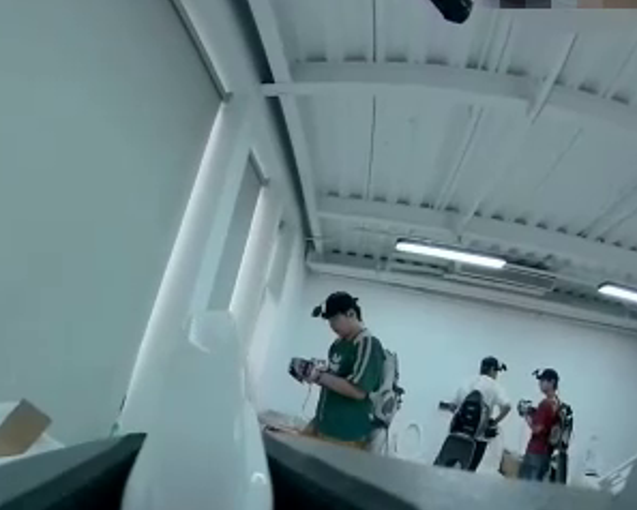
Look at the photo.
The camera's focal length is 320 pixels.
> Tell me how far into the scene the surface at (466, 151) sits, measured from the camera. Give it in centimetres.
It's about 251 centimetres away.
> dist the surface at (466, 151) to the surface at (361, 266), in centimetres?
I get 218 centimetres.
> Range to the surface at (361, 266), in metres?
The camera is 4.39 metres from the surface at (361, 266).
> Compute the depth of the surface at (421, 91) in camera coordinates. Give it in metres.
About 1.85 metres.
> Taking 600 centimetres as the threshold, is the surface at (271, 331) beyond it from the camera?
No
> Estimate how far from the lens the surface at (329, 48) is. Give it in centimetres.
Roughly 187 centimetres from the viewpoint.
